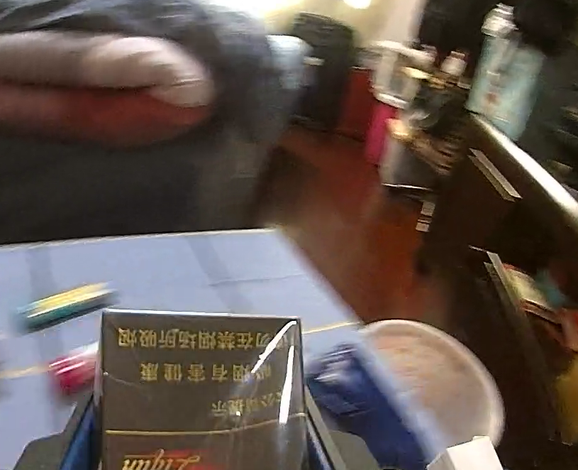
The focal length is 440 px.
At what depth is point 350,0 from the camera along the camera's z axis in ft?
9.093

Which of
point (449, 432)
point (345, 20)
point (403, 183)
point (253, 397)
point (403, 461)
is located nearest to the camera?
point (253, 397)

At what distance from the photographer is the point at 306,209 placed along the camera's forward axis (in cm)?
182.3

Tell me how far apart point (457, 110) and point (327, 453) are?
6.253ft

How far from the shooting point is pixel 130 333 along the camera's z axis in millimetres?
103

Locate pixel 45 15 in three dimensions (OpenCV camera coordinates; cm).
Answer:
(-35.6, -36.2, 54.4)

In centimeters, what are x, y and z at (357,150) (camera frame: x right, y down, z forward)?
(45.2, -53.9, 275.4)

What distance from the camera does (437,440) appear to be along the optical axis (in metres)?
0.315

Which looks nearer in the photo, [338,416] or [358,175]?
[338,416]

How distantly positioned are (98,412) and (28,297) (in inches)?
11.08

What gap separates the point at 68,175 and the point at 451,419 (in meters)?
0.684

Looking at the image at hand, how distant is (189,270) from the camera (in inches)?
16.12

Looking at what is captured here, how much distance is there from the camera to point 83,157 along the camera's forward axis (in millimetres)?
601

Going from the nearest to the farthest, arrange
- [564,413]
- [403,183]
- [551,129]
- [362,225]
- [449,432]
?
[449,432], [564,413], [551,129], [362,225], [403,183]

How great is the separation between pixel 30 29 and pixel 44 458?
69.8cm

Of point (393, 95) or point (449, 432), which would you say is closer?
point (449, 432)

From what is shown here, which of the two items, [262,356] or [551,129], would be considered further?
[551,129]

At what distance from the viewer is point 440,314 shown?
1.294m

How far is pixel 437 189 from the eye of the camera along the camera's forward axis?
1.991m

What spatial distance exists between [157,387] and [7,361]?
0.769 ft

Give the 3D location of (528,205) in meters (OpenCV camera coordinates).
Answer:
(0.580, -0.085, 0.936)

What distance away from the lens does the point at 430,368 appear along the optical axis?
1.953ft

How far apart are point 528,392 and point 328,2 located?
2831 mm
